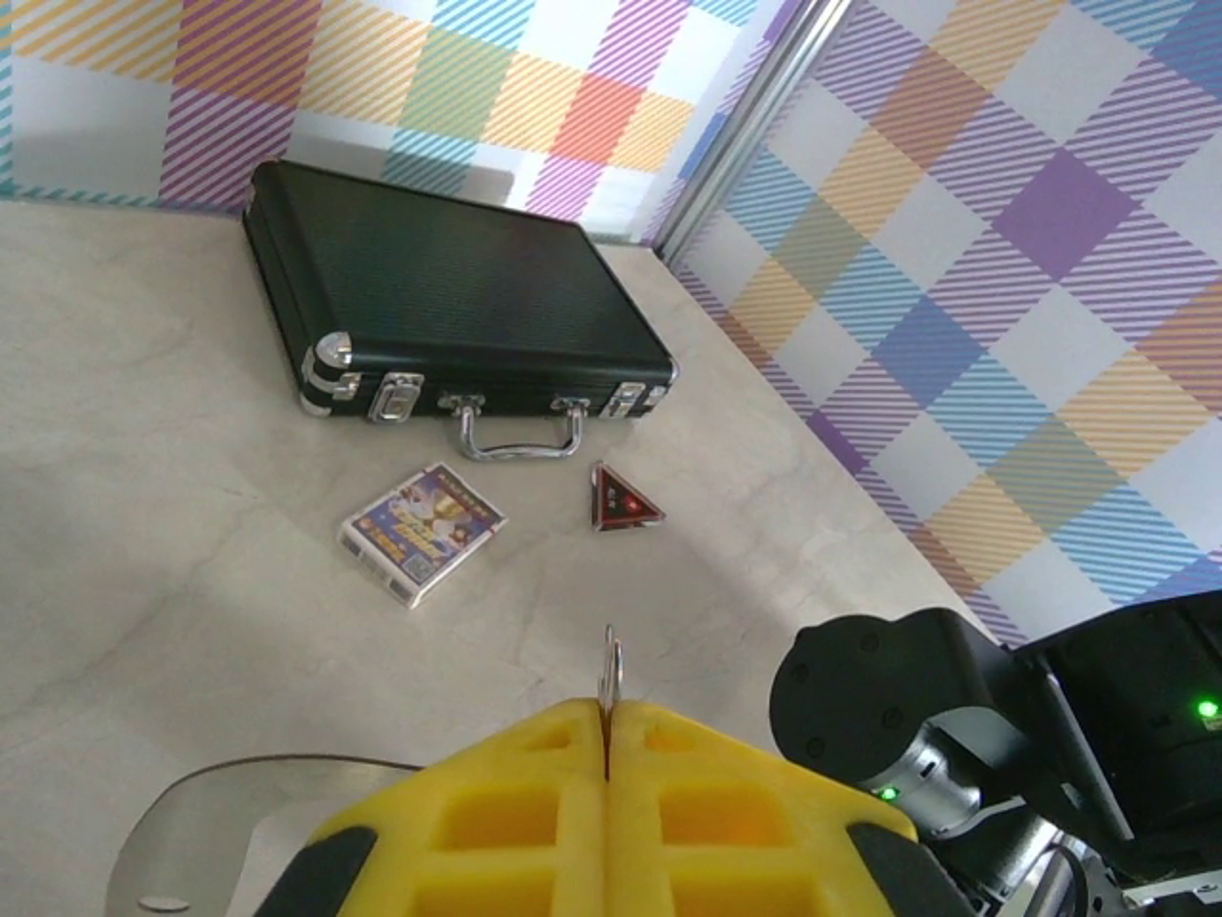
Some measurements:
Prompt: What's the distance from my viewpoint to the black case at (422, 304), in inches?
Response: 19.7

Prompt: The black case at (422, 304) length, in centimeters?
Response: 31.4

